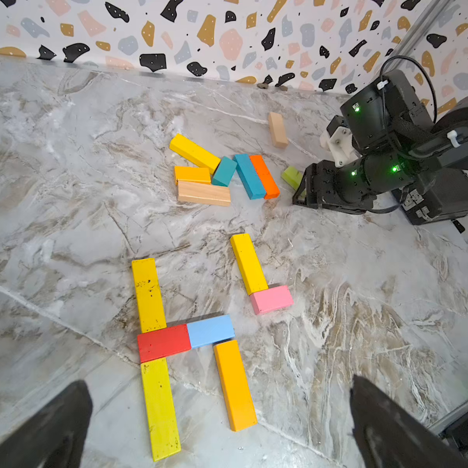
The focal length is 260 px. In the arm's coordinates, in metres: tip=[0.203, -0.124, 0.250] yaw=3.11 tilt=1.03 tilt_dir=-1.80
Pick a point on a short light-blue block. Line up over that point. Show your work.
Short light-blue block: pixel (212, 330)
Going straight down, the gripper lands at: (153, 401)
Gap right in the picture ≈ 0.065 m
Gap up in the picture ≈ 0.074 m
Picture right, in the arm's axes = (cos(yaw), sin(yaw)) = (cos(3.11), sin(3.11)) = (-1.000, 0.032)
Picture up, in the arm's axes = (-sin(yaw), cos(yaw)) = (-0.032, -1.000)
Move = gap right × picture right + gap up × picture up = 0.065 × (-1.000, 0.032) + 0.074 × (-0.032, -1.000) = (-0.067, -0.072) m
Target = tip + move = (0.203, -0.124) + (-0.067, -0.072) = (0.136, -0.196) m
Length of the move = √((-0.067)² + (-0.072)²) = 0.098 m
Lined up before the move (within 0.02 m)? 0.098 ≥ 0.02, so no
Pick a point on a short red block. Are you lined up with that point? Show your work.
Short red block: pixel (160, 343)
Going straight down, the gripper lands at: (153, 401)
Gap right in the picture ≈ 0.001 m
Gap up in the picture ≈ 0.055 m
Picture right, in the arm's axes = (cos(yaw), sin(yaw)) = (cos(3.11), sin(3.11)) = (-1.000, 0.032)
Picture up, in the arm's axes = (-sin(yaw), cos(yaw)) = (-0.032, -1.000)
Move = gap right × picture right + gap up × picture up = 0.001 × (-1.000, 0.032) + 0.055 × (-0.032, -1.000) = (-0.003, -0.055) m
Target = tip + move = (0.203, -0.124) + (-0.003, -0.055) = (0.200, -0.179) m
Length of the move = √((-0.003)² + (-0.055)²) = 0.055 m
Lined up (within 0.02 m)? 0.055 ≥ 0.02, so no
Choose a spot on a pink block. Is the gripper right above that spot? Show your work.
Pink block: pixel (272, 299)
Going straight down, the gripper lands at: (153, 401)
Gap right in the picture ≈ 0.154 m
Gap up in the picture ≈ 0.121 m
Picture right, in the arm's axes = (cos(yaw), sin(yaw)) = (cos(3.11), sin(3.11)) = (-1.000, 0.032)
Picture up, in the arm's axes = (-sin(yaw), cos(yaw)) = (-0.032, -1.000)
Move = gap right × picture right + gap up × picture up = 0.154 × (-1.000, 0.032) + 0.121 × (-0.032, -1.000) = (-0.158, -0.116) m
Target = tip + move = (0.203, -0.124) + (-0.158, -0.116) = (0.045, -0.240) m
Length of the move = √((-0.158)² + (-0.116)²) = 0.196 m
Lined up (within 0.02 m)? 0.196 ≥ 0.02, so no
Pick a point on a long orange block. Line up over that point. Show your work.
Long orange block: pixel (272, 189)
Going straight down, the gripper lands at: (153, 401)
Gap right in the picture ≈ 0.174 m
Gap up in the picture ≈ 0.319 m
Picture right, in the arm's axes = (cos(yaw), sin(yaw)) = (cos(3.11), sin(3.11)) = (-1.000, 0.032)
Picture up, in the arm's axes = (-sin(yaw), cos(yaw)) = (-0.032, -1.000)
Move = gap right × picture right + gap up × picture up = 0.174 × (-1.000, 0.032) + 0.319 × (-0.032, -1.000) = (-0.184, -0.313) m
Target = tip + move = (0.203, -0.124) + (-0.184, -0.313) = (0.019, -0.437) m
Length of the move = √((-0.184)² + (-0.313)²) = 0.363 m
Lined up before the move (within 0.02 m)? 0.363 ≥ 0.02, so no
